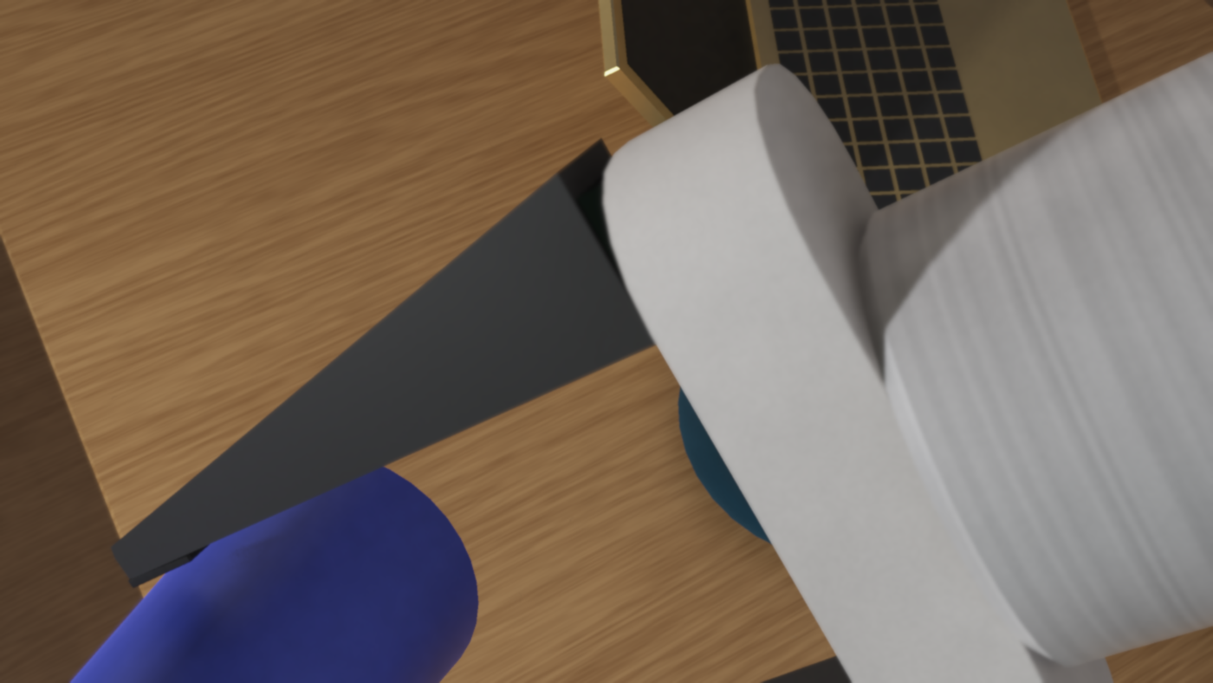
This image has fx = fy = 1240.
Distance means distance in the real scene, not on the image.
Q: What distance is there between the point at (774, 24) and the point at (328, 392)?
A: 64.7 cm
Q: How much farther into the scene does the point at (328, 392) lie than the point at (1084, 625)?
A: 4.8 cm
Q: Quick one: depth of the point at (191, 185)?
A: 73.8 cm
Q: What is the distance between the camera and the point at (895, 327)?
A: 15.8 cm
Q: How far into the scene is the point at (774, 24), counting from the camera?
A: 79.6 cm
